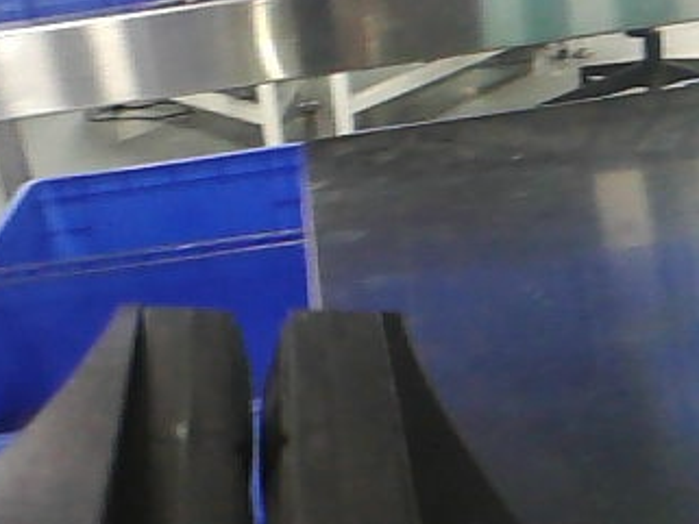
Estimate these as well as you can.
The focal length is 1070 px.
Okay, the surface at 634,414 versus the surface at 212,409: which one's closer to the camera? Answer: the surface at 212,409
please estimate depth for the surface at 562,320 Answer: 18.2 inches
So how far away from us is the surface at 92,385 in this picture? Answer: 4.0 inches
